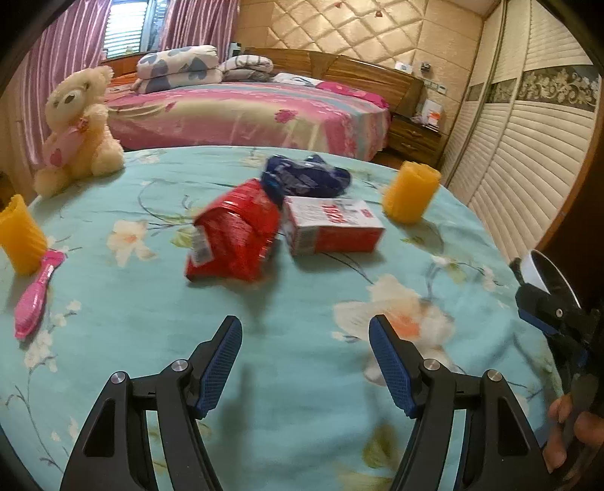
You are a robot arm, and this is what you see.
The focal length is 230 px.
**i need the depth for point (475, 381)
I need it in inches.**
About 2.5 in.

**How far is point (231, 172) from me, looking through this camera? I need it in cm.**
About 30.1 cm.

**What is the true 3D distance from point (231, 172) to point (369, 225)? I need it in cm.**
About 20.5 cm.

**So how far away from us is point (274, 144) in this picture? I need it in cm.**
About 63.8 cm.

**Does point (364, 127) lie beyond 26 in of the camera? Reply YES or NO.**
YES.

